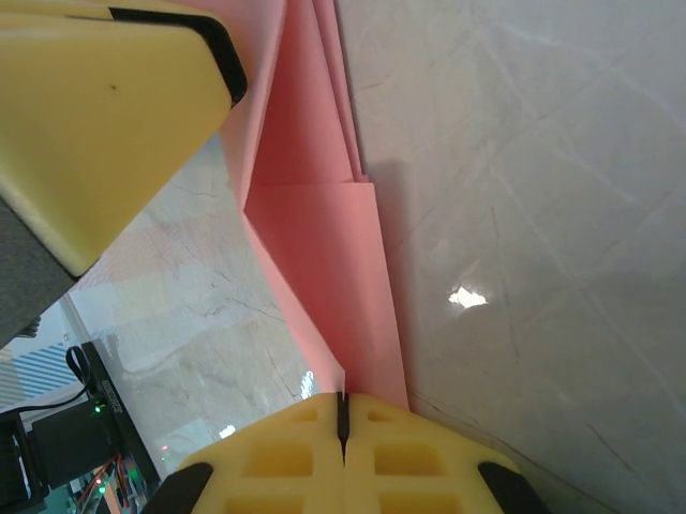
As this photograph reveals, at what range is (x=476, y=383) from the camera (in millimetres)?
69

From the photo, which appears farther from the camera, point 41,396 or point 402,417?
point 41,396

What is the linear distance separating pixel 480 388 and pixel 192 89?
0.224ft

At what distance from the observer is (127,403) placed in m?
0.363

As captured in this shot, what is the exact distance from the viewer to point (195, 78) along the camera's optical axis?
0.228ft

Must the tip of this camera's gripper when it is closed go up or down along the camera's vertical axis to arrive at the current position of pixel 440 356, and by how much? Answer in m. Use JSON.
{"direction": "up", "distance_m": 0.018}

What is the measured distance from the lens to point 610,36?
0.044 metres

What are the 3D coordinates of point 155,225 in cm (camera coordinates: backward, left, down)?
(-17.8, 7.7, -1.4)

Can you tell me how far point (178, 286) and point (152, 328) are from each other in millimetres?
67

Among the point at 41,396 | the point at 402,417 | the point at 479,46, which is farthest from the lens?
the point at 41,396

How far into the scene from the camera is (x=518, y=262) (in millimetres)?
58

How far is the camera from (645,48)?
0.138 feet

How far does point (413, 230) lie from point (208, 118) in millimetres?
41

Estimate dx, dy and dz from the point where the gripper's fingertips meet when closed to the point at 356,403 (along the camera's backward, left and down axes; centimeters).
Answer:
(0.9, -0.2, -0.6)

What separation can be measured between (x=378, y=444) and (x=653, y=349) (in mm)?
42

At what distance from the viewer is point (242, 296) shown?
12.9 centimetres

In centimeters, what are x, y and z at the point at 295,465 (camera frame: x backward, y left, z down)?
(-7.1, 0.7, 3.5)

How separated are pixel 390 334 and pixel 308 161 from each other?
1.50 inches

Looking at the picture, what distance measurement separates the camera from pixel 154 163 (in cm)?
6.9

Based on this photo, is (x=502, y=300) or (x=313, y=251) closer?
(x=502, y=300)

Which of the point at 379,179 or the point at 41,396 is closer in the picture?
the point at 379,179

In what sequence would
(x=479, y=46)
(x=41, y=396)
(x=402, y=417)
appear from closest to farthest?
1. (x=479, y=46)
2. (x=402, y=417)
3. (x=41, y=396)

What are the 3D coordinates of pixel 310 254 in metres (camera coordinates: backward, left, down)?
(-0.092, 0.006, -0.001)

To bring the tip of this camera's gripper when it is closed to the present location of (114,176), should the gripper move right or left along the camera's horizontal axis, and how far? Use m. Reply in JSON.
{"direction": "left", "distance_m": 0.036}

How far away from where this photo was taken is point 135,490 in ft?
1.246

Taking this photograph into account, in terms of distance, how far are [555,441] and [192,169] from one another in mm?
122

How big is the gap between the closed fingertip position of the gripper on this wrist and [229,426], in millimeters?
93
